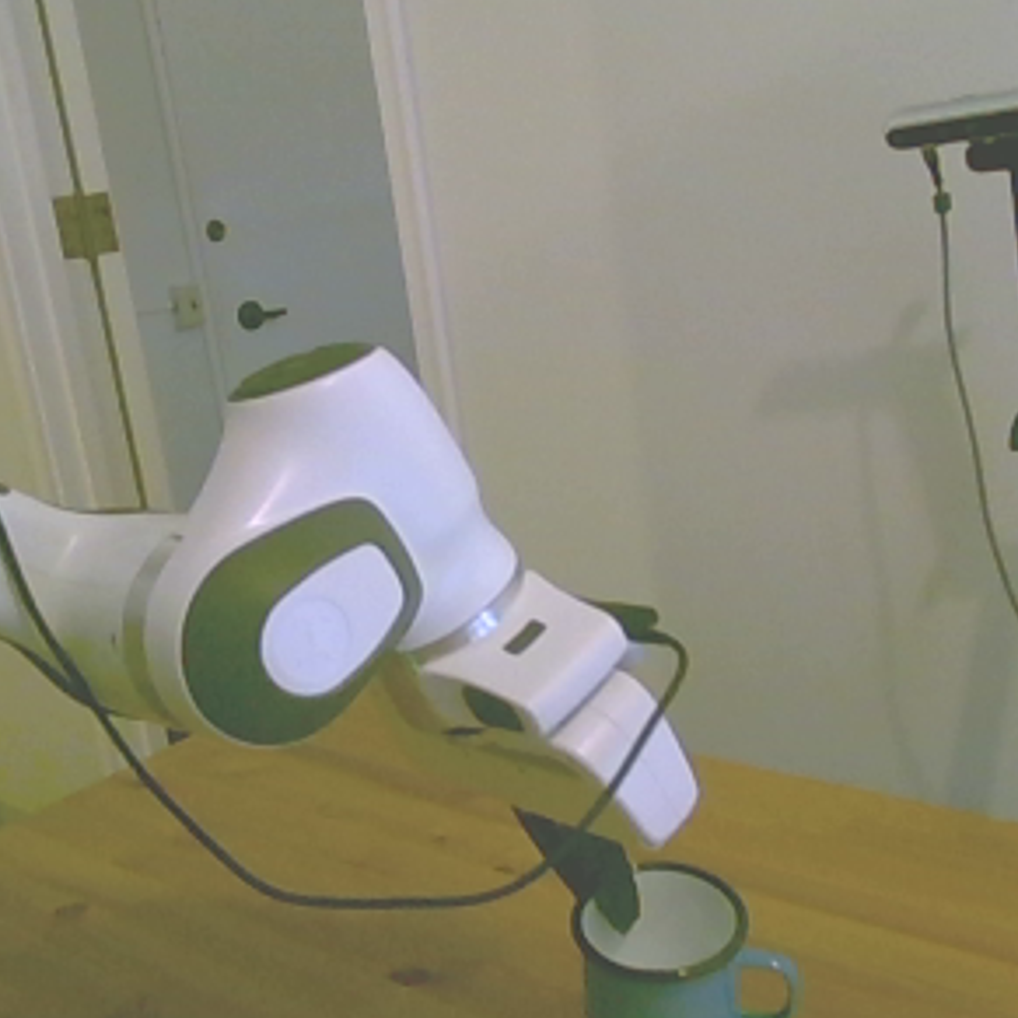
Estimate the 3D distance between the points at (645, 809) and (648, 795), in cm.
0.6
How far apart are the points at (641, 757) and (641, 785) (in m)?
0.012
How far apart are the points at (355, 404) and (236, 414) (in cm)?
5.3
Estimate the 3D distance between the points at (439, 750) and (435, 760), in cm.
1.4
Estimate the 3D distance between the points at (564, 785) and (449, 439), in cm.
17.1
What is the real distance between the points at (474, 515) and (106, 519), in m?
0.168
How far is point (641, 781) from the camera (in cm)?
61.1
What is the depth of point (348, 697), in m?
0.566
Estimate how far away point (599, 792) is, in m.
0.628
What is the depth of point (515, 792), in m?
0.692
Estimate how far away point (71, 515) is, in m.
0.627
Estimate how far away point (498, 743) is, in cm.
67.7
